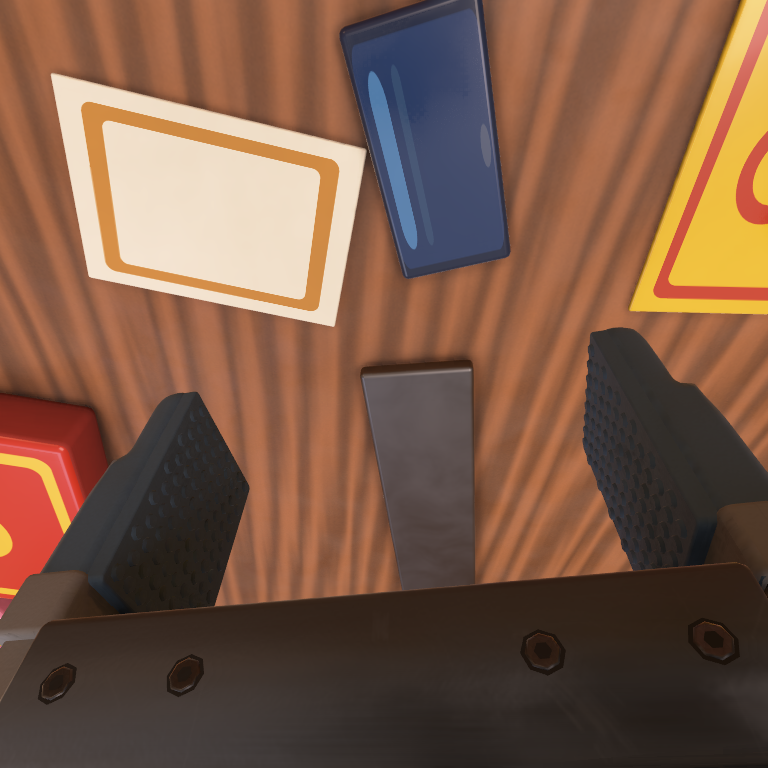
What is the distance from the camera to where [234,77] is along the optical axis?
10.94 inches

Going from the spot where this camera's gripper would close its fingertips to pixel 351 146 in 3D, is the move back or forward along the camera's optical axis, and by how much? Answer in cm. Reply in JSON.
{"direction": "forward", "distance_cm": 16.5}

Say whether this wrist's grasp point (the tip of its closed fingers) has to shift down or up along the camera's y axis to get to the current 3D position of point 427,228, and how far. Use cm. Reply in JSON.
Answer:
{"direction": "up", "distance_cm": 10.9}

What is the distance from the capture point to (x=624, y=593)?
0.06 m

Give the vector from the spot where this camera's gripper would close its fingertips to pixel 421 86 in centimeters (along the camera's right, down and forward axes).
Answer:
(1.7, -16.9, 13.8)

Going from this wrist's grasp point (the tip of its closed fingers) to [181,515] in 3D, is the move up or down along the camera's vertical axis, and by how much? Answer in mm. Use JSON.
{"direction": "down", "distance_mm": 20}

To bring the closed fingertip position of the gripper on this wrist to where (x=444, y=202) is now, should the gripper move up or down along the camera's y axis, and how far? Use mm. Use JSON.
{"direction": "up", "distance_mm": 121}

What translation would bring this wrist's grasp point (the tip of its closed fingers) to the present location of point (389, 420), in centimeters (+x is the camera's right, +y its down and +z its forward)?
(0.1, 2.2, 29.4)

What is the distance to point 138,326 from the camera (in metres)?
0.39

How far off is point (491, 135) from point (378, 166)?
0.218ft

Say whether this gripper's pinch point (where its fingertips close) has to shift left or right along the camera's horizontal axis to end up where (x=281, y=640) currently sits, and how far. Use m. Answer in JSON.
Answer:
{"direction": "left", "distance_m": 0.016}

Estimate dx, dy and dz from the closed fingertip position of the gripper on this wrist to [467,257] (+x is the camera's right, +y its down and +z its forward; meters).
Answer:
(0.052, -0.093, 0.200)

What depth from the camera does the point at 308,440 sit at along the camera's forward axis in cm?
46.5

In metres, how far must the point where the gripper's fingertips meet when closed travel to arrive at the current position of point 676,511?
0.07

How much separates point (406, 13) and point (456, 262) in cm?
13.9

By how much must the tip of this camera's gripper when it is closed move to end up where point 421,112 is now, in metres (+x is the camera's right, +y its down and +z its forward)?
(0.017, -0.160, 0.146)

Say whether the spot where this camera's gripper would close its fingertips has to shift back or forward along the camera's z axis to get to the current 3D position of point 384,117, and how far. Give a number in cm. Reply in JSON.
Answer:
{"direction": "forward", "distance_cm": 14.8}

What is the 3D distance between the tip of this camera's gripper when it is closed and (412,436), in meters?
0.31

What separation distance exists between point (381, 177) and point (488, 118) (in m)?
0.07

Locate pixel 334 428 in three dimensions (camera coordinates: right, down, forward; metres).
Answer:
(-0.045, 0.040, 0.454)
